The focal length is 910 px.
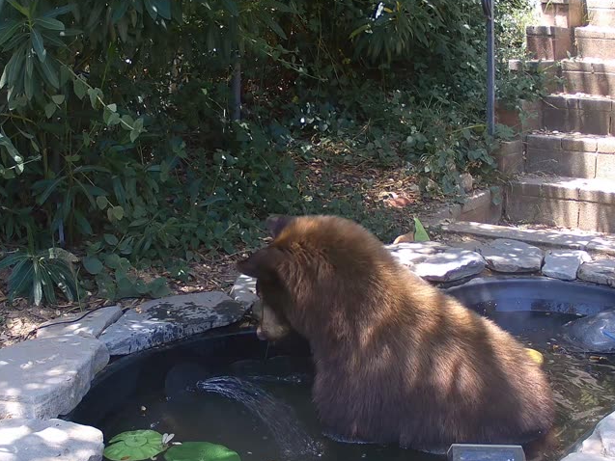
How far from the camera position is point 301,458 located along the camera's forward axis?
4141mm

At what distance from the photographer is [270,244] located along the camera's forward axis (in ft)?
14.2

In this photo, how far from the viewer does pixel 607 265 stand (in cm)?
607

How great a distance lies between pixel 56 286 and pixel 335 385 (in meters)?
2.12

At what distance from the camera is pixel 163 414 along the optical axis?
461 centimetres

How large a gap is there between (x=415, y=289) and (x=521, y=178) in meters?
4.88

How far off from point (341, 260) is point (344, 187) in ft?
12.4

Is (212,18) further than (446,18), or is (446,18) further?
(446,18)

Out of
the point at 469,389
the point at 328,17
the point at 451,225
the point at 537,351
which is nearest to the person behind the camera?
the point at 469,389

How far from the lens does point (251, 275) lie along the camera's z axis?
4.37 meters

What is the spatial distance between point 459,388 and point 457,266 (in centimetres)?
206

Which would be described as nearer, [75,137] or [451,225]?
[75,137]

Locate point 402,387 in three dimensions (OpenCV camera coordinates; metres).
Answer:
(0.42, 0.69, 4.02)

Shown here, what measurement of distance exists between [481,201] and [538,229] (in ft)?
1.85

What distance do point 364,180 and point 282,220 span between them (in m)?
3.64

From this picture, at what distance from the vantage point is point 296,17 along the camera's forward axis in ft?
27.9

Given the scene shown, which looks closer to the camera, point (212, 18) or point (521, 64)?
point (212, 18)

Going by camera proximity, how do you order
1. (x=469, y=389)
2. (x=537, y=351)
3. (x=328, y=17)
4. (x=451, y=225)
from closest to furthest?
(x=469, y=389) → (x=537, y=351) → (x=451, y=225) → (x=328, y=17)

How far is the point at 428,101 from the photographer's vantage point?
911 centimetres

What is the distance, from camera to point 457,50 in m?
9.55

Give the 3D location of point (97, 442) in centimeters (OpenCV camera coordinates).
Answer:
(-90, 90, 386)

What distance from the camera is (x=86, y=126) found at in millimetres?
5752

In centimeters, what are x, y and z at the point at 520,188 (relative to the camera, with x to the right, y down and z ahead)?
(200, -39, 861)
